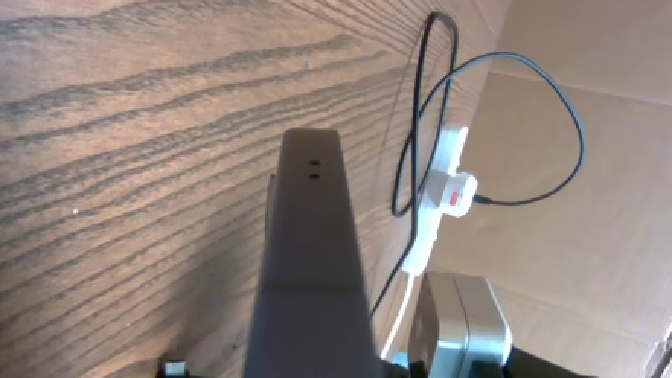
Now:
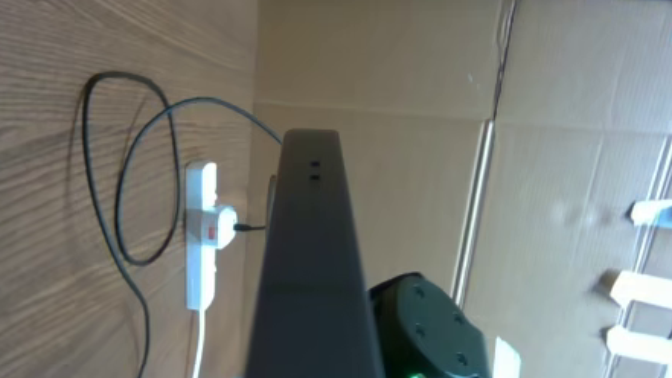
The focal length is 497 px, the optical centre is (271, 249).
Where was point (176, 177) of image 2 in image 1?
[436, 134]
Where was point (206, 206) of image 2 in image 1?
[450, 171]
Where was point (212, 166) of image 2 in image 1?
[465, 130]
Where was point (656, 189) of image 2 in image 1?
out of view
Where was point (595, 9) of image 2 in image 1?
out of view
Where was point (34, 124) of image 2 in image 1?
[394, 53]
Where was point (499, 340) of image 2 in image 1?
out of view
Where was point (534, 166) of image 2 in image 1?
out of view
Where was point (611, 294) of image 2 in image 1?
out of view
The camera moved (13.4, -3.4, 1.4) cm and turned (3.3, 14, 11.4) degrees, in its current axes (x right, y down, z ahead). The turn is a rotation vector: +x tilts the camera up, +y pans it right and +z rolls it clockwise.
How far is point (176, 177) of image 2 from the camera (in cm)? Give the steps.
Same point in image 1: (436, 134)
Lens distortion: small
With the camera's turn undone = (436, 134) rotated by (-3.3, -14, -11.4) degrees = (287, 151)
Parallax in x = 287 − 176 = 111 px
Pixels from centre = 287 − 271 = 16 px
Depth = (focal length × move right − pixels from centre × move ahead) ÷ parallax = (497 × 13.4 − 16 × 1.4) ÷ 111 = (6659.8 − 22.4) ÷ 111 = 6637.4 ÷ 111 = 59.8 cm
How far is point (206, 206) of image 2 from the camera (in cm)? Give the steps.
Same point in image 1: (450, 171)
Lens distortion: small
With the camera's turn undone = (450, 171) rotated by (-3.3, -14, -11.4) degrees = (307, 183)
Parallax in x = 307 − 206 = 101 px
Pixels from centre = 307 − 271 = 36 px
Depth = (focal length × move right − pixels from centre × move ahead) ÷ parallax = (497 × 13.4 − 36 × 1.4) ÷ 101 = (6659.8 − 50.4) ÷ 101 = 6609.4 ÷ 101 = 65.4 cm
